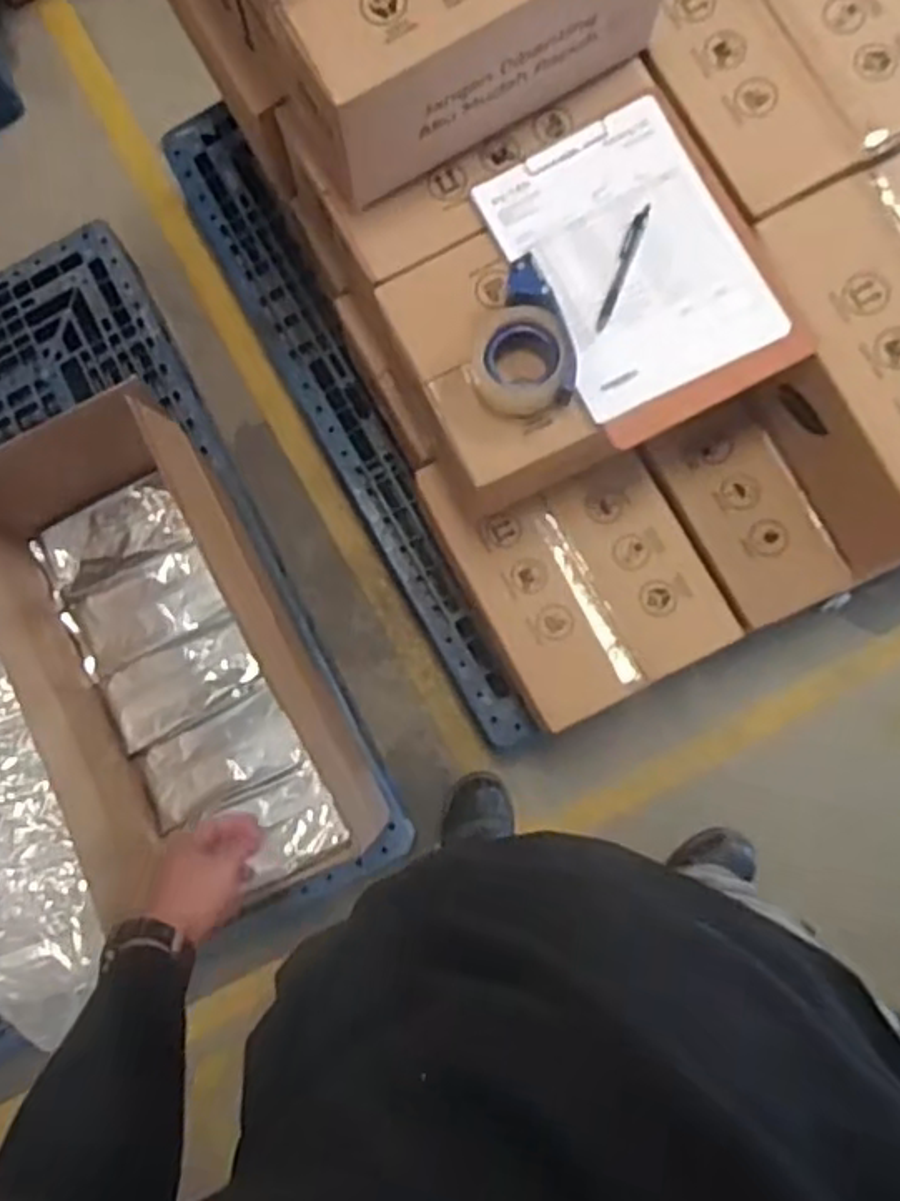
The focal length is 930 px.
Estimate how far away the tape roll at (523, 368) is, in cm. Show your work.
Edges: (522, 304), (522, 419)
Actual span ≈ 11.8 cm
Span in the image = 419 - 304 = 115 px
Distance from the camera = focal length · actual span / span in the image = 930 · 11.8 / 115 = 95.4 cm
